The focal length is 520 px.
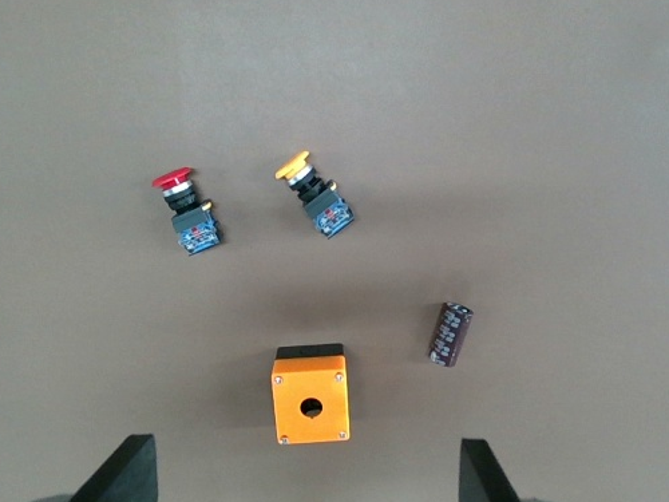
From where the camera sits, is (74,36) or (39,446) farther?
(39,446)

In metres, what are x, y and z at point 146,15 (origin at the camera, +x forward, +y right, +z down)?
(0.473, -0.170, -0.213)

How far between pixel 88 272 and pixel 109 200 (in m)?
0.079

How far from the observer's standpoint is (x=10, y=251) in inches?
20.60

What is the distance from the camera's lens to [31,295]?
53.4 cm

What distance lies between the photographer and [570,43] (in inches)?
19.07

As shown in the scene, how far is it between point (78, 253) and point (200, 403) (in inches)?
7.98

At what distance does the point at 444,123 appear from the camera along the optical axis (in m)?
0.500

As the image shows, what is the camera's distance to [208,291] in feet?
1.763

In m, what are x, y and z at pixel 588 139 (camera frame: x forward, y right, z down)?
(0.506, 0.251, -0.110)

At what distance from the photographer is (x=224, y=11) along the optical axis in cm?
47.4

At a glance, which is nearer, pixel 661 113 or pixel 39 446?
pixel 661 113

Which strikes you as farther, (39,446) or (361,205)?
(39,446)

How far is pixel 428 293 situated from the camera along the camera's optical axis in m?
0.541

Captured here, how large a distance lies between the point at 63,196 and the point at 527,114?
18.08 inches

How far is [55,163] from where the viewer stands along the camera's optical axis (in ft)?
1.652

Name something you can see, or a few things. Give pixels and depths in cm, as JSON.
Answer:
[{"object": "orange cube", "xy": [309, 398], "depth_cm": 49.9}]

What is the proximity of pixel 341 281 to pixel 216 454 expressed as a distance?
24.9 cm
